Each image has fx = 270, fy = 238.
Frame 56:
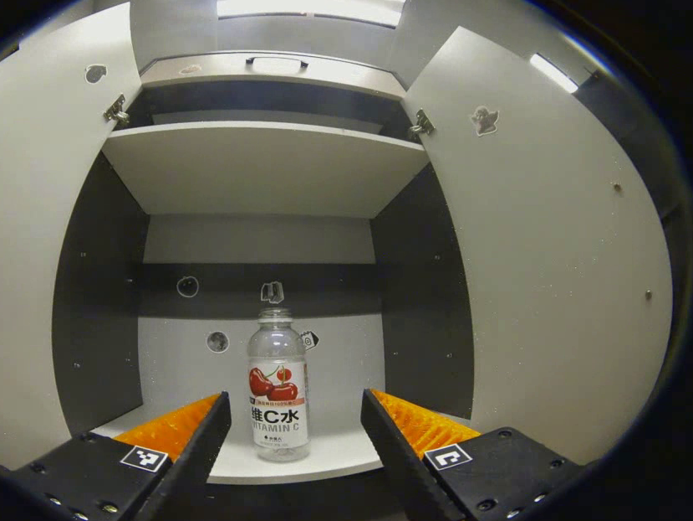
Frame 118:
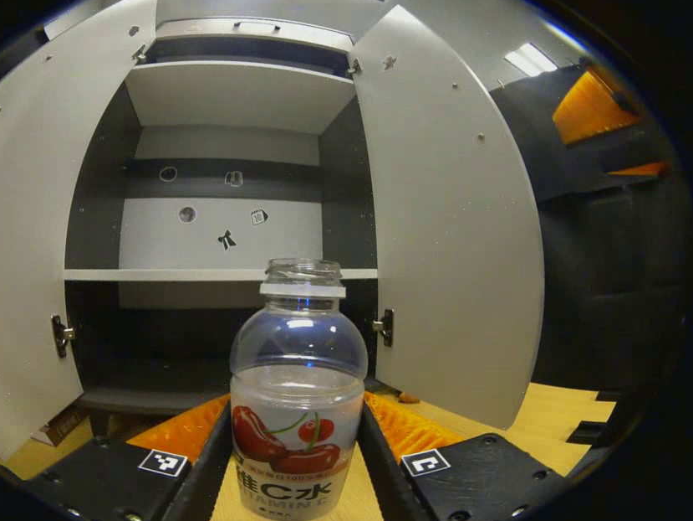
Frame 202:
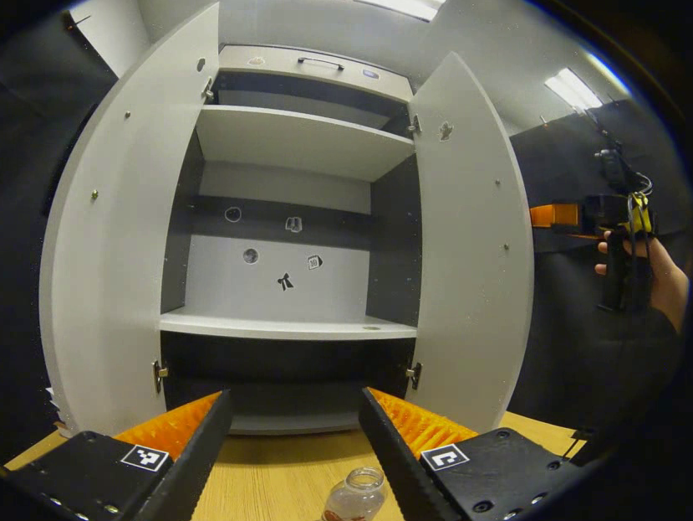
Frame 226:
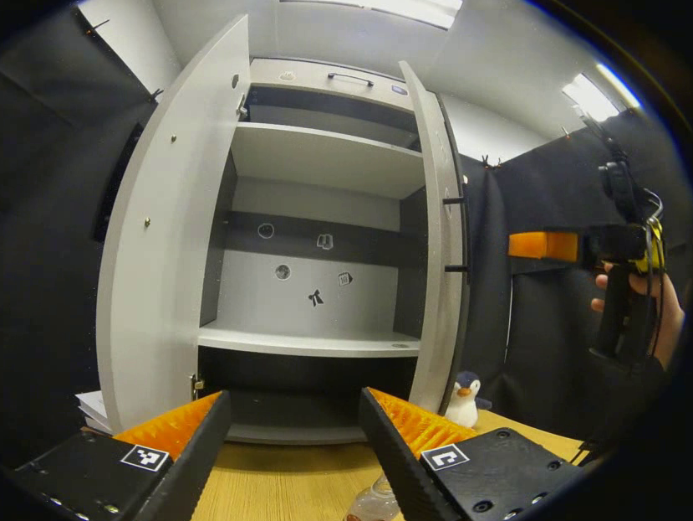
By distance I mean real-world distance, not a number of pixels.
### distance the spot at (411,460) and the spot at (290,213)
Estimated: 68.4 centimetres.

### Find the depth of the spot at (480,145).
Around 146.1 centimetres.

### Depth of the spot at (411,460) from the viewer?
6.9 centimetres from the camera.

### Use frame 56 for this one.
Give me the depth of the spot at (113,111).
Looks like 19.3 centimetres.

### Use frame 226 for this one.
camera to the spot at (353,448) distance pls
It's roughly 51.6 centimetres from the lens.

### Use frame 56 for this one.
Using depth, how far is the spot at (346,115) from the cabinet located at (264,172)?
I get 23.0 centimetres.

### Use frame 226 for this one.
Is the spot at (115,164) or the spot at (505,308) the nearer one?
Looks like the spot at (115,164).

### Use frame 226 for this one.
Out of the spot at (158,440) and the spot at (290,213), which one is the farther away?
The spot at (290,213), by depth.

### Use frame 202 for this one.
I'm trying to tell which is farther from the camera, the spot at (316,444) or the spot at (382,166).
The spot at (382,166) is the farther one.

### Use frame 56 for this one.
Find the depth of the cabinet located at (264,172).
Roughly 38.7 centimetres.

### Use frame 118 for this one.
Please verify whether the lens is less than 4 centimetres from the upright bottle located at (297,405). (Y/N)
N

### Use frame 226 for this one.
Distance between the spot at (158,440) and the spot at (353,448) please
63.8 centimetres

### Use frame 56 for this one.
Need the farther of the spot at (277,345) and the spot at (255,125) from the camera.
The spot at (255,125) is the more distant one.

